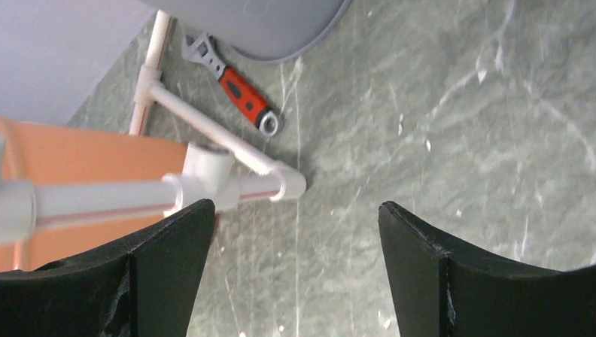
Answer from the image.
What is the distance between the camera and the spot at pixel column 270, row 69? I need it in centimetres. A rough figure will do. 43 cm
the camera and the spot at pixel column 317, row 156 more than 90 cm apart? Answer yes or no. no
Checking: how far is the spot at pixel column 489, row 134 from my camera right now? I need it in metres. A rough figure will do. 0.27 m
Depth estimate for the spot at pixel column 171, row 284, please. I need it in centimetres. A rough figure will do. 11 cm
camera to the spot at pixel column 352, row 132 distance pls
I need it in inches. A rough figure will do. 14 in
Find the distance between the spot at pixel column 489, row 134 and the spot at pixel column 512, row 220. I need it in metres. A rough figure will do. 0.07 m
